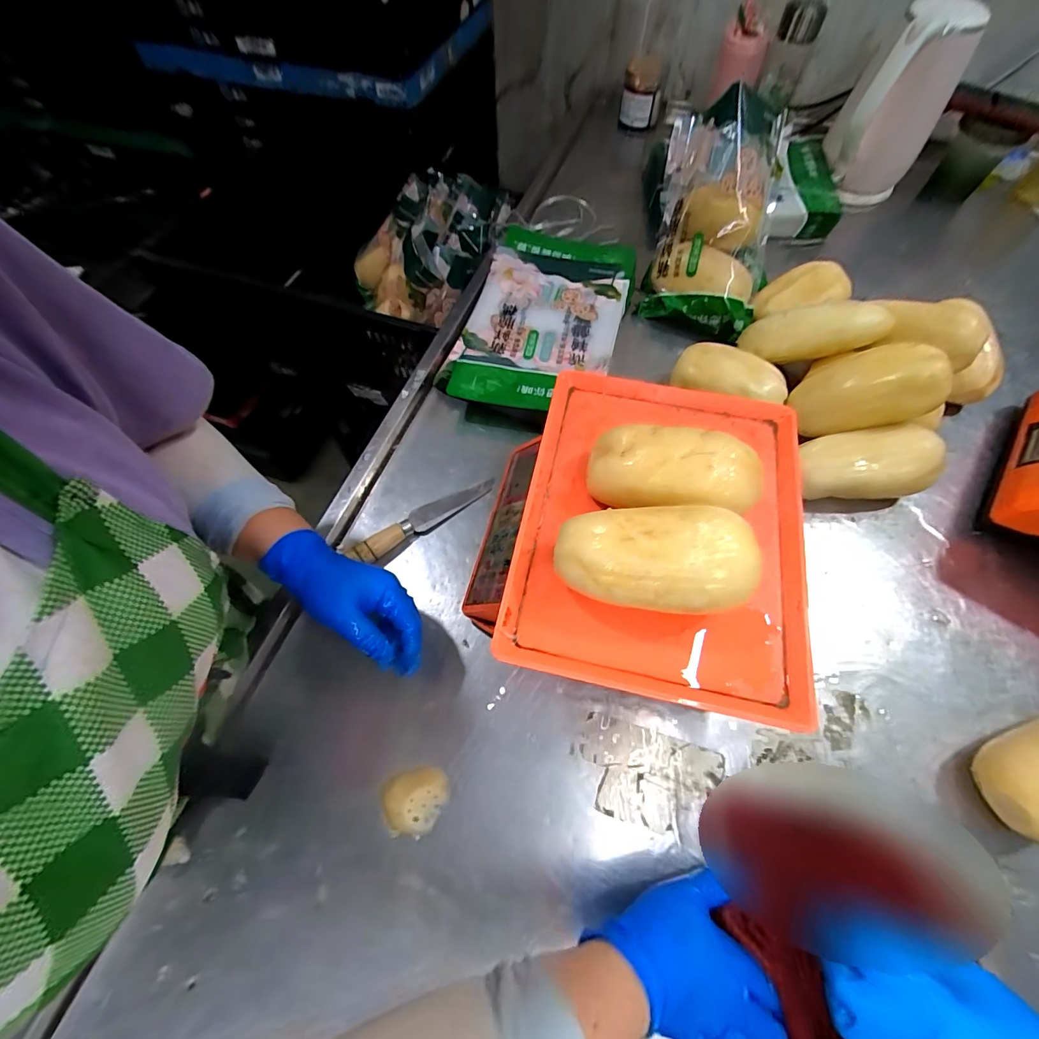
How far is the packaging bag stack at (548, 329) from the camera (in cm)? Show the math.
Opposite edges: (565, 237), (510, 409)
Real span ≈ 26.2 cm
Span in the image = sqrt((565 - 510)^2 + (409 - 237)^2) = 181 px
Focal length ≈ 440 px
Depth = focal length * real span / span in the image = 440 * 26.2 / 181 = 63.7 cm
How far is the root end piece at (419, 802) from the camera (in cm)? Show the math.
Opposite edges: (415, 767), (415, 837)
Real span ≈ 6.2 cm
Span in the image = 837 - 767 = 70 px
Depth = focal length * real span / span in the image = 440 * 6.2 / 70 = 39.0 cm
